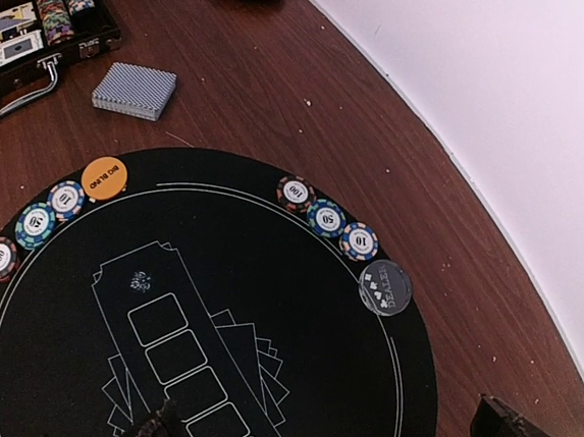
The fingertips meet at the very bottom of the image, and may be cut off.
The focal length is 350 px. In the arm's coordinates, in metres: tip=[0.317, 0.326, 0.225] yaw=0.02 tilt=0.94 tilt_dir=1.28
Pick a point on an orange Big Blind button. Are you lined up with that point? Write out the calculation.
Orange Big Blind button: at (104, 177)
Where the gripper would land if lowered vertically: (237, 409)
Offset right in the image ≈ -0.157 m
Offset up in the image ≈ 0.194 m
Image right, in the arm's axes = (cos(yaw), sin(yaw)) = (cos(0.02), sin(0.02)) = (1.000, 0.020)
Image up, in the arm's axes = (-sin(yaw), cos(yaw)) = (-0.020, 1.000)
Move = offset right · image right + offset up · image up = -0.157 · (1.000, 0.020) + 0.194 · (-0.020, 1.000) = (-0.161, 0.191) m
Goal = tip + move = (0.317, 0.326) + (-0.161, 0.191) = (0.156, 0.517) m
Distance to move = √((-0.161)² + 0.191²) = 0.250 m
Lined up (within 0.02 m)? 0.250 ≥ 0.02, so no
